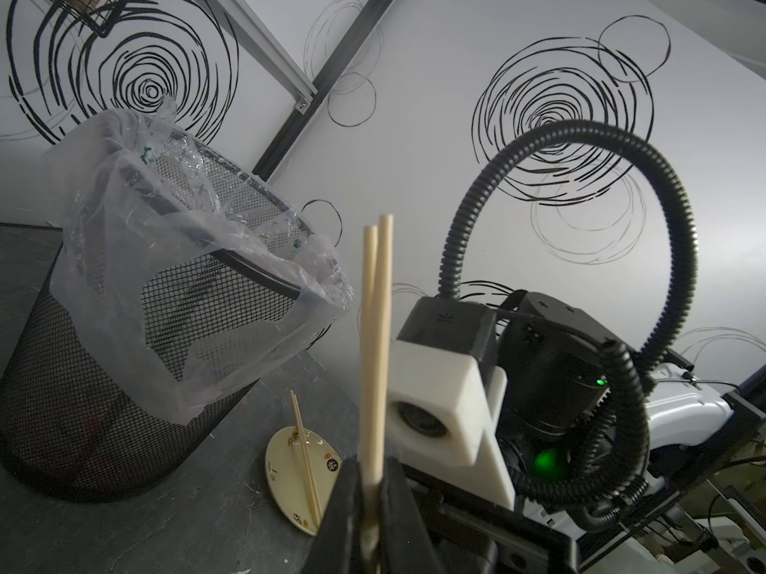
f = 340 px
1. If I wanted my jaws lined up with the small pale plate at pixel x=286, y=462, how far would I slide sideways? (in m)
left: 0.115
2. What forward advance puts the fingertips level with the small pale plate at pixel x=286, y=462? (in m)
0.253
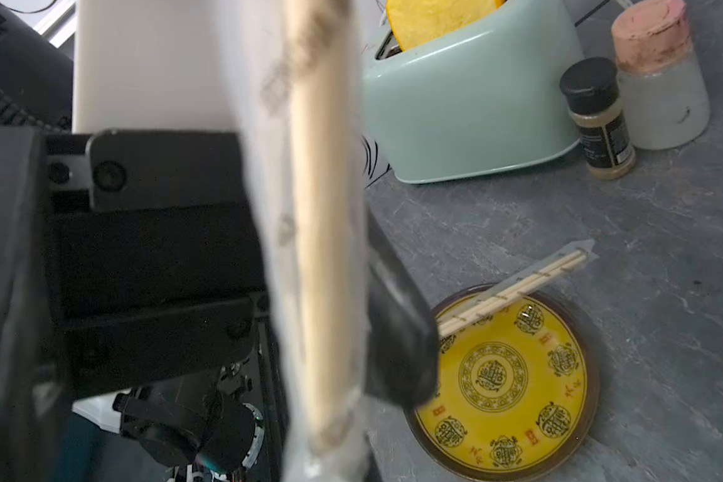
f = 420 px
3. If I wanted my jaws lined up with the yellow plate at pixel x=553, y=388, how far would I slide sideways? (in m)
right: 0.164
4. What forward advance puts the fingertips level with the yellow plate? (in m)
0.161
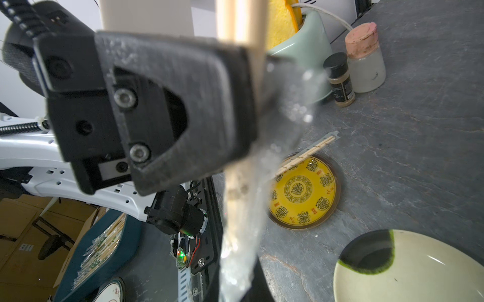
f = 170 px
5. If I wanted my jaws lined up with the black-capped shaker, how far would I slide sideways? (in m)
right: 0.200
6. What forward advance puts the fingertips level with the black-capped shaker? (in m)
0.293
